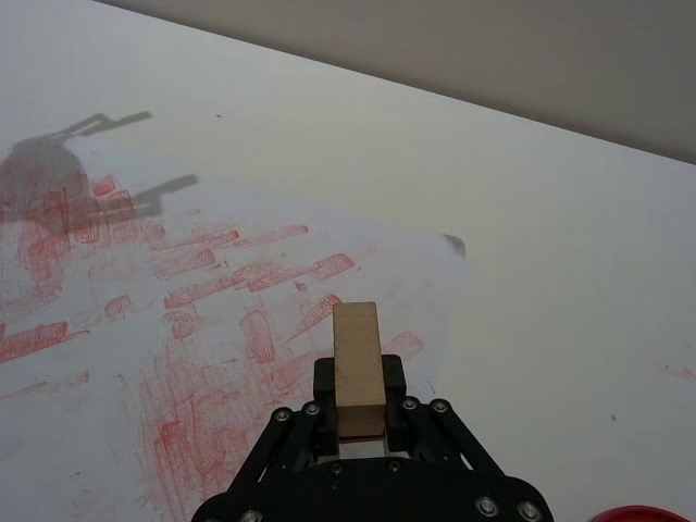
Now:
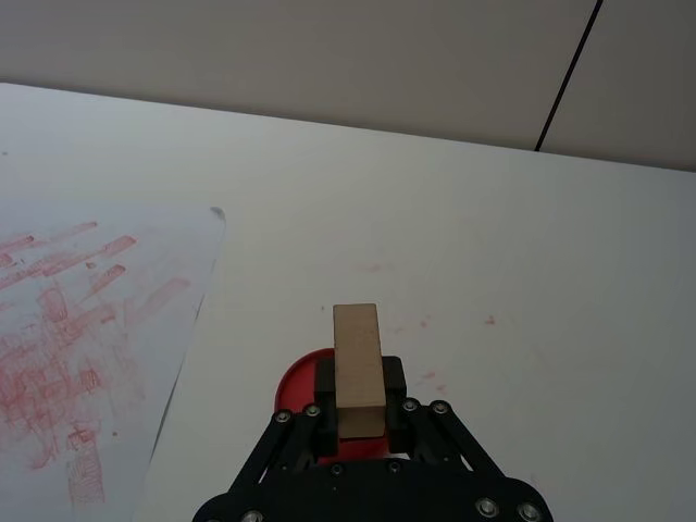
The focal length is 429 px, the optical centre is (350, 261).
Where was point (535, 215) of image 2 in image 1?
out of view
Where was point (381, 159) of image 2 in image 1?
[664, 200]
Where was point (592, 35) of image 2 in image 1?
out of view
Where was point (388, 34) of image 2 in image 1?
out of view
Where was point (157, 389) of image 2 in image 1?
hidden
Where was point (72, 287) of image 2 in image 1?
[280, 315]
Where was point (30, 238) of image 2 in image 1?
[235, 234]
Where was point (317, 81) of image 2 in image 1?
[581, 75]
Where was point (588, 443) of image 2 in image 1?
out of view
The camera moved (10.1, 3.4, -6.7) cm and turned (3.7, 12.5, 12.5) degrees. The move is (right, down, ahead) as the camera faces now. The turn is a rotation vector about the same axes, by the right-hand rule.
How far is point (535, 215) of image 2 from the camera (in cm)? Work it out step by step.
Match in image 1: out of view, so can't triangulate
Estimated depth ≈ 34.4 cm
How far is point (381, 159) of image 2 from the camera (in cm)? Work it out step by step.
Match in image 1: (664, 200)
Lens distortion: small
Without the rotation = (664, 200) rotated by (-3.7, -12.5, -12.5) degrees = (522, 185)
Disparity in x = 522 − 381 = 141 px
Pixels from centre = 522 − 350 = 172 px
Depth = (focal length × move right − pixels from centre × move ahead) ÷ disparity = (429 × 10.1 − 172 × (-6.7)) ÷ 141 = (4332.9 − (-1152.4)) ÷ 141 = 5485.3 ÷ 141 = 38.9 cm
